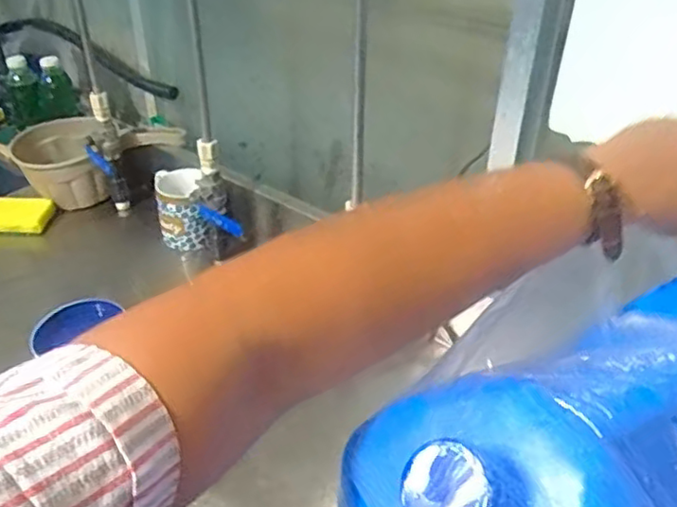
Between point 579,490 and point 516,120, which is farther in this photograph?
point 516,120

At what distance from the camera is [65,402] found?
0.221m

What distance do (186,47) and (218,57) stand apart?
8.31 inches

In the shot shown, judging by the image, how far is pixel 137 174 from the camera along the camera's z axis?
1.081m

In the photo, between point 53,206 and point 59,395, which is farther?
point 53,206

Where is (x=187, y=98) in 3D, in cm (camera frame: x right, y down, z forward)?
(-26.3, -27.0, 112.8)

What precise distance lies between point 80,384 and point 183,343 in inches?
1.77

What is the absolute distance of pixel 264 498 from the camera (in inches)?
25.61

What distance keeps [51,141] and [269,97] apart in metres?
0.416

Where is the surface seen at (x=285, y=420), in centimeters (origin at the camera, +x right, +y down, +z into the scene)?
(-5.5, 17.2, 67.2)

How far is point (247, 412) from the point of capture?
0.896ft

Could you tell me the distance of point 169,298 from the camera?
0.891 feet

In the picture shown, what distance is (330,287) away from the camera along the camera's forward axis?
29.5cm

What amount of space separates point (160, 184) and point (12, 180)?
54.5 cm

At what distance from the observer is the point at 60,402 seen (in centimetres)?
22.0

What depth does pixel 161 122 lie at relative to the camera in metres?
1.164

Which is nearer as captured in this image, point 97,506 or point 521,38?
point 97,506

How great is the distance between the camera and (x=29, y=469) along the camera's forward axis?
0.677 ft

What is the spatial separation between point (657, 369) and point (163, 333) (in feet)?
0.677

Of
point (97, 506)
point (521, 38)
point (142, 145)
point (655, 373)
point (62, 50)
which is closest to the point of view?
point (97, 506)

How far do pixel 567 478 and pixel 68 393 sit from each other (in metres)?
0.183

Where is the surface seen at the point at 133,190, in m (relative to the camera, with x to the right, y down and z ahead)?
(-0.350, -0.107, 1.096)

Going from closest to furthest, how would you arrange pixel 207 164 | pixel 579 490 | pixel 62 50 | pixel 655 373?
pixel 579 490, pixel 655 373, pixel 207 164, pixel 62 50
